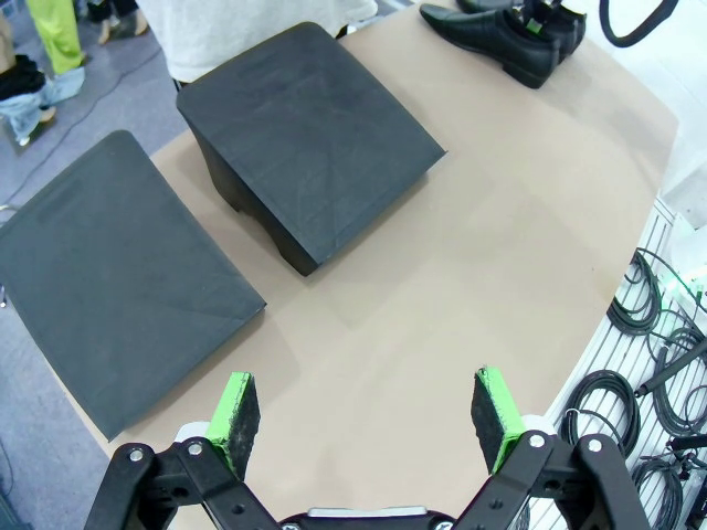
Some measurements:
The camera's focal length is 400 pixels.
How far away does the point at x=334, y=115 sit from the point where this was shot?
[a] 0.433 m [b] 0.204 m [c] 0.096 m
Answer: a
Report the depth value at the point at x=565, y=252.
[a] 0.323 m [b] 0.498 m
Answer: b
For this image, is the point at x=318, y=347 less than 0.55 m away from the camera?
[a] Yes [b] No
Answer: a
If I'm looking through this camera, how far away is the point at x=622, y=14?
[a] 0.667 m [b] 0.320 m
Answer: a
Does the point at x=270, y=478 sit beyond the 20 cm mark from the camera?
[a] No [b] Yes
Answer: b
